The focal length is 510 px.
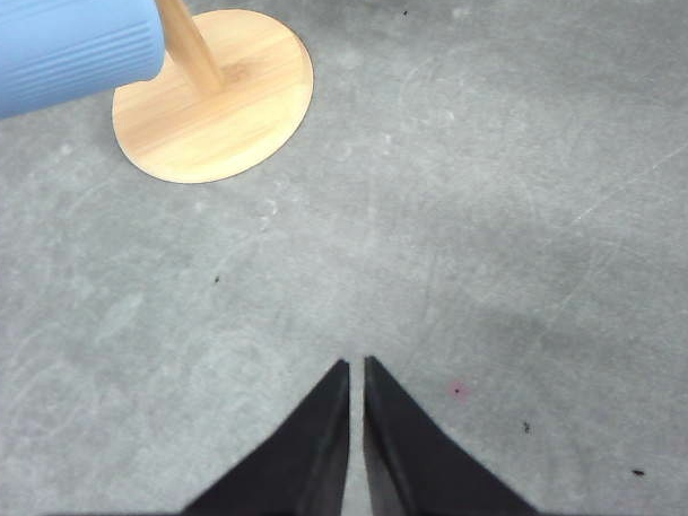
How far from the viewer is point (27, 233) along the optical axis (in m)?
0.36

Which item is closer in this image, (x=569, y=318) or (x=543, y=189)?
(x=569, y=318)

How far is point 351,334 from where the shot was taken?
0.948ft

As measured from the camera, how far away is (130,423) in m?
0.29

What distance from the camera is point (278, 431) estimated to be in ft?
0.29

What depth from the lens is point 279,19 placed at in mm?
400

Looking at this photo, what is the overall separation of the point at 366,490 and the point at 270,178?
0.652 ft

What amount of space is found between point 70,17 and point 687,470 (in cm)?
34.1

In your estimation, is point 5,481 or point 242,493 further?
point 5,481

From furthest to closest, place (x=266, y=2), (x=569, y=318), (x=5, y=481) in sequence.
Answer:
(x=266, y=2) → (x=5, y=481) → (x=569, y=318)

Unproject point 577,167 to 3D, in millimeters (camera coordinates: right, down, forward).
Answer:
(140, -54, 303)

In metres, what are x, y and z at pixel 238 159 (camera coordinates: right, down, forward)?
(-0.070, -0.066, 0.344)

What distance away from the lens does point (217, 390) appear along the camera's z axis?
0.953 ft

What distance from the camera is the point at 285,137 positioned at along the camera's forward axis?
351mm

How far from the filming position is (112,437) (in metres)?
0.29

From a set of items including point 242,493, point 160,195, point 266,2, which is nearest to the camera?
point 242,493

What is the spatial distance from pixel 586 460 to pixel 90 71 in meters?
0.29

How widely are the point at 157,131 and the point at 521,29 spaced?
10.36 inches

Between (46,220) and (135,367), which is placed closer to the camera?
(135,367)

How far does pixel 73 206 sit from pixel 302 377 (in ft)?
0.69

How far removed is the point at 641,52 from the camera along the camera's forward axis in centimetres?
32.7

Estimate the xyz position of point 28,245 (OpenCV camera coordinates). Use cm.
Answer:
(-21.5, -0.9, 35.6)

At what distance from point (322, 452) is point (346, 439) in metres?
0.02
